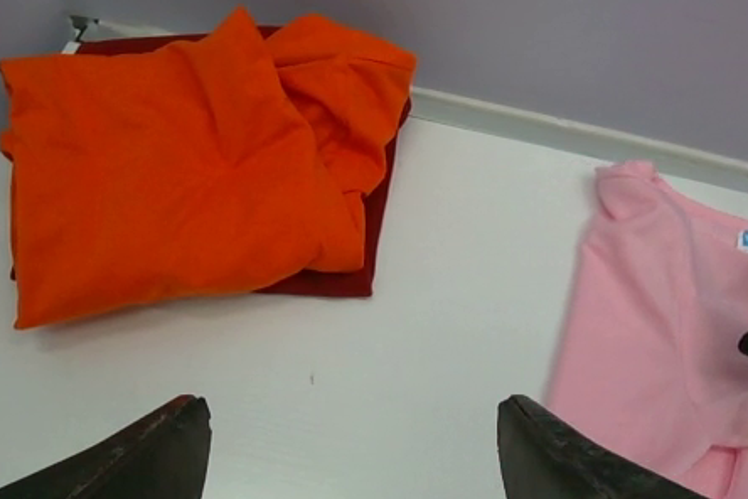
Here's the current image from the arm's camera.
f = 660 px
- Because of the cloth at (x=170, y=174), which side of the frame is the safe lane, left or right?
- right
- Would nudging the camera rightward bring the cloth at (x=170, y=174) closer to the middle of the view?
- no
